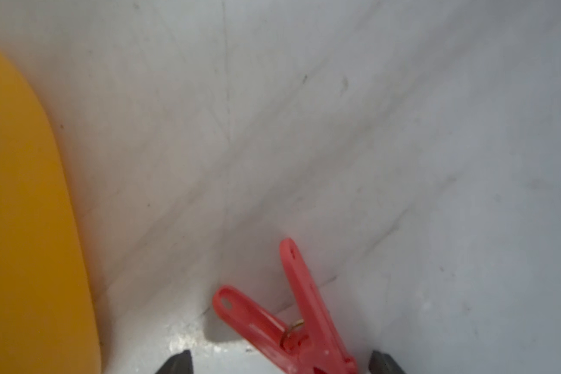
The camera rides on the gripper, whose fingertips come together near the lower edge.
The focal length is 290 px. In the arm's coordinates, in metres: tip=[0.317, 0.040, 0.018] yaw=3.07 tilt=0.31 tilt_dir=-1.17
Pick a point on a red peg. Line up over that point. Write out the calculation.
Red peg: at (307, 345)
Going straight down, the gripper lands at: (284, 370)
Gap right in the picture ≈ 0.007 m
Gap up in the picture ≈ 0.011 m
Picture right, in the arm's axes = (cos(yaw), sin(yaw)) = (cos(3.07), sin(3.07)) = (-0.997, 0.072)
Picture up, in the arm's axes = (-sin(yaw), cos(yaw)) = (-0.072, -0.997)
Move = gap right · picture right + gap up · picture up = 0.007 · (-0.997, 0.072) + 0.011 · (-0.072, -0.997) = (-0.008, -0.010) m
Goal = tip + move = (0.317, 0.040) + (-0.008, -0.010) = (0.309, 0.030) m
Distance to move = √((-0.008)² + (-0.010)²) = 0.013 m
Lined up already (within 0.02 m)? 0.013 < 0.02, so yes
